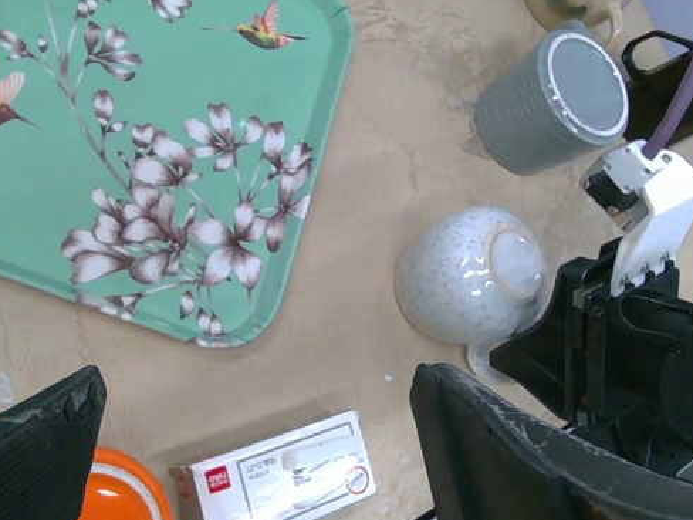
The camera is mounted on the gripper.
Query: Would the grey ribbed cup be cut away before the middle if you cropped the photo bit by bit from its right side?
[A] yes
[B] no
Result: A
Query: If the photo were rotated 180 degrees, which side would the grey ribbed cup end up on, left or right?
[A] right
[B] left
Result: B
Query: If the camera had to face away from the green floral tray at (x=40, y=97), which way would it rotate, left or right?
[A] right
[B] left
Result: A
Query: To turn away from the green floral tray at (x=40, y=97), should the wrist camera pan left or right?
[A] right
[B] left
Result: A
